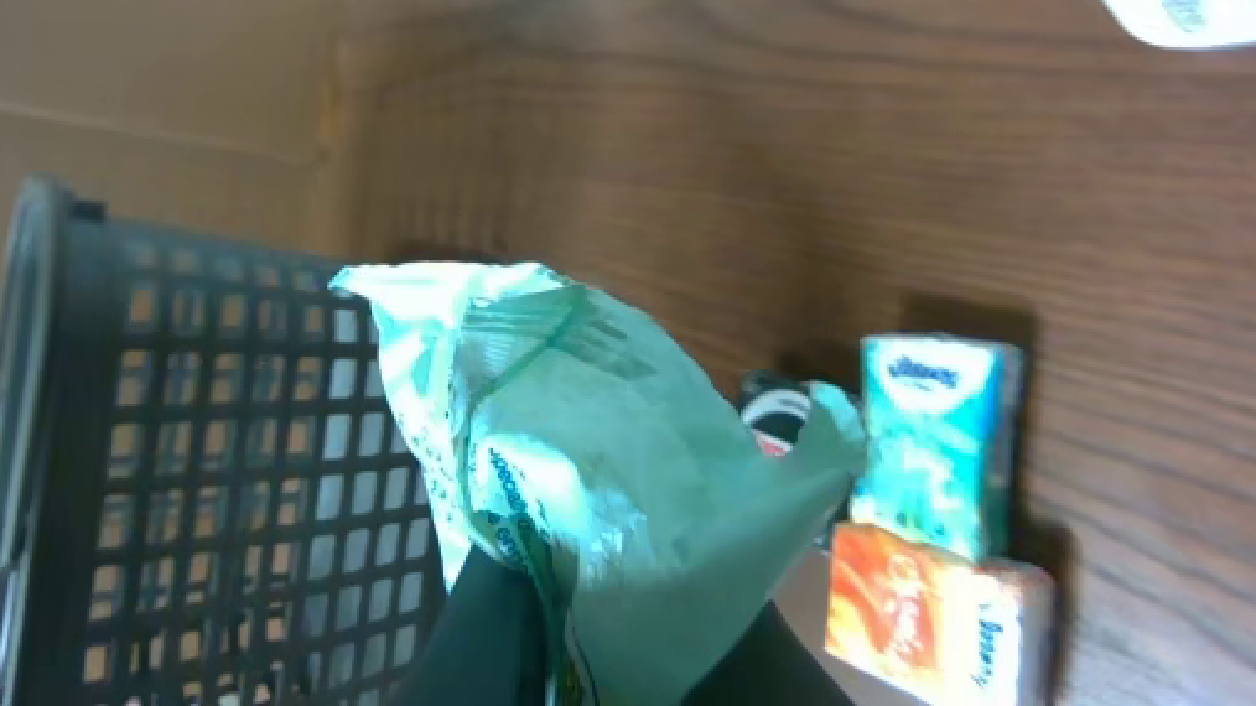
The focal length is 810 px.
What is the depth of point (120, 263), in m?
0.403
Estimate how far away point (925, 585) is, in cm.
28.5
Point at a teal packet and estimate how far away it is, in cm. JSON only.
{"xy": [942, 382], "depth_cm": 28.6}
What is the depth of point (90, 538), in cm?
38.9
